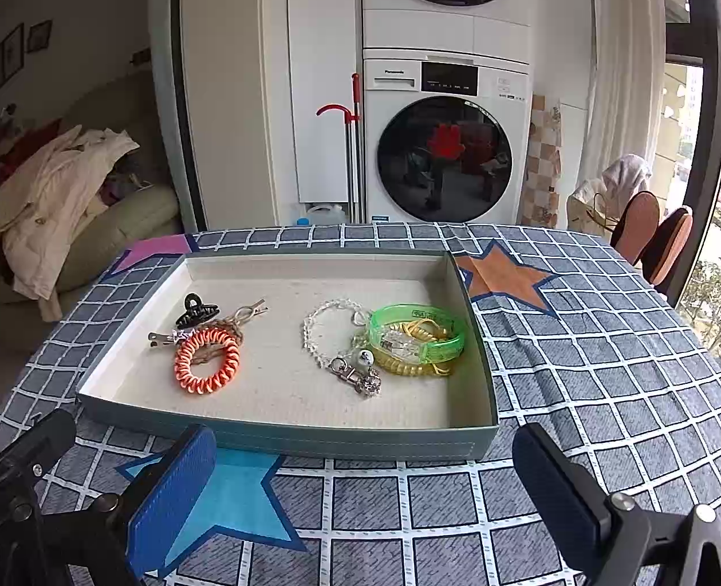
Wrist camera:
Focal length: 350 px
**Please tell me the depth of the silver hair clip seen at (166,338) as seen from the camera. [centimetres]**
About 26.7 cm.

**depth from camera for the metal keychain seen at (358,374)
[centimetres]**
About 24.6 cm.

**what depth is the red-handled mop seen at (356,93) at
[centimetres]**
About 93.6 cm.

